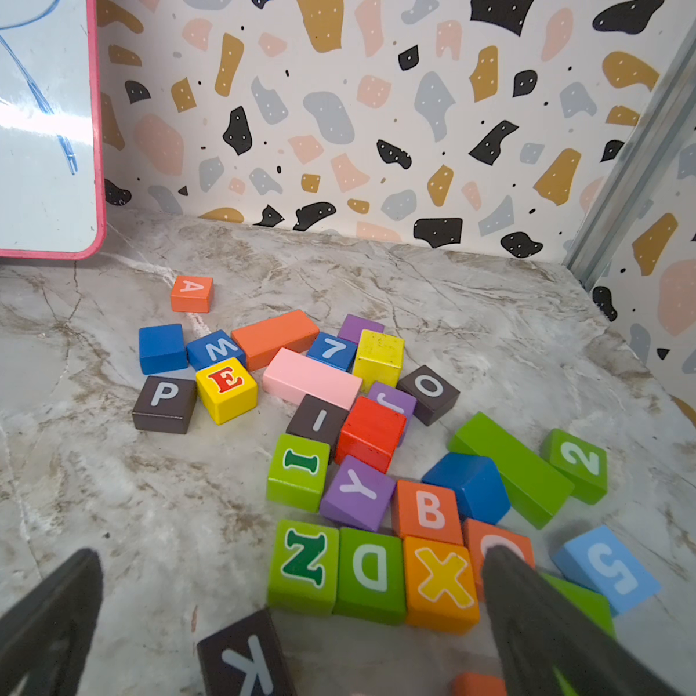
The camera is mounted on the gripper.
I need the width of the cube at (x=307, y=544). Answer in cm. 2.8 cm
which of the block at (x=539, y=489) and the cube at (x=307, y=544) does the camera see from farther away the block
